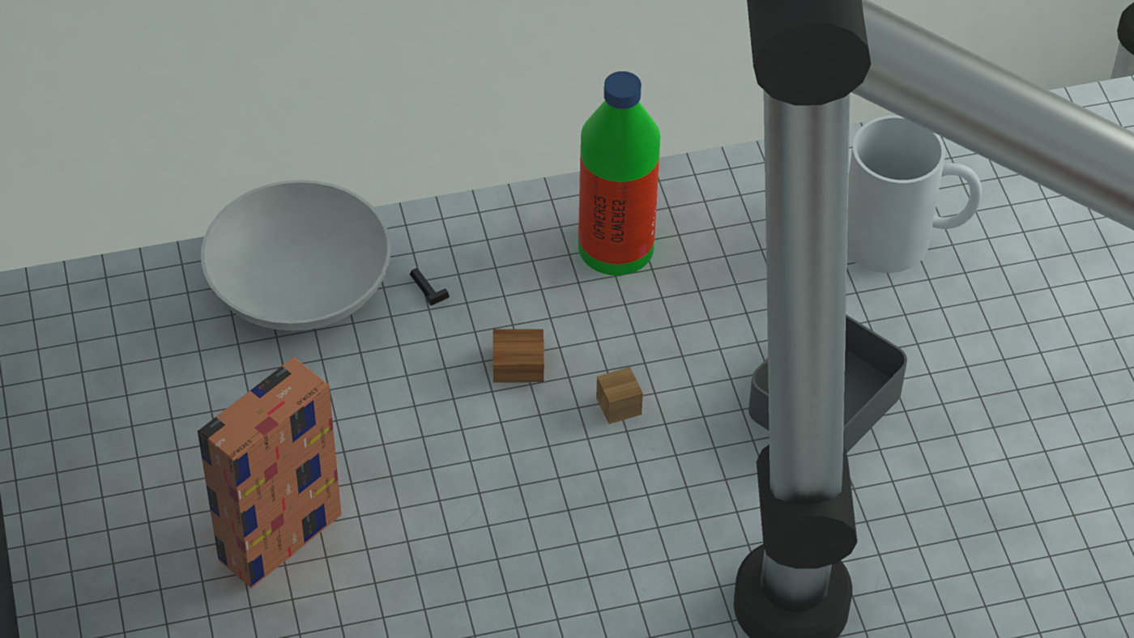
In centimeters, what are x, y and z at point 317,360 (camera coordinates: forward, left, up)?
(216.5, 20.8, -3.5)

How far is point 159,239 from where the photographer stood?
11.286 feet

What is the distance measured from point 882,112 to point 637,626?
5.661 feet

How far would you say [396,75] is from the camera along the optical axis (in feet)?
11.931

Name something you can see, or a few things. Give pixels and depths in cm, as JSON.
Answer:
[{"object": "bottle", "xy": [618, 180], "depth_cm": 213.5}, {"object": "mug", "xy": [898, 193], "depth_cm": 215.5}]

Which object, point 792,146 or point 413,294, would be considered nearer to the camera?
point 792,146

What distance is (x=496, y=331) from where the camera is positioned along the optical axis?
2156mm

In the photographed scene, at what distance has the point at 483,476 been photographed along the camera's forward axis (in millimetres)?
2092

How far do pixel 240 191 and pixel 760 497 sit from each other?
1719 millimetres

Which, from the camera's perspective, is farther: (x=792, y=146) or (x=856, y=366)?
(x=856, y=366)

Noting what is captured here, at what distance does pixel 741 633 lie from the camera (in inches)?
78.78

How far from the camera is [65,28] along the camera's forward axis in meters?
3.688

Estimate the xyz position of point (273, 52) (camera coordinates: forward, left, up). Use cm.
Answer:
(366.3, 41.3, 37.5)

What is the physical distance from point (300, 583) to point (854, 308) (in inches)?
20.91

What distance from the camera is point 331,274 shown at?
222.0cm

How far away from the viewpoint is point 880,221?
2.185 meters

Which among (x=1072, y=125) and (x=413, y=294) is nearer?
(x=1072, y=125)

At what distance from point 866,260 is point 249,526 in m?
0.599
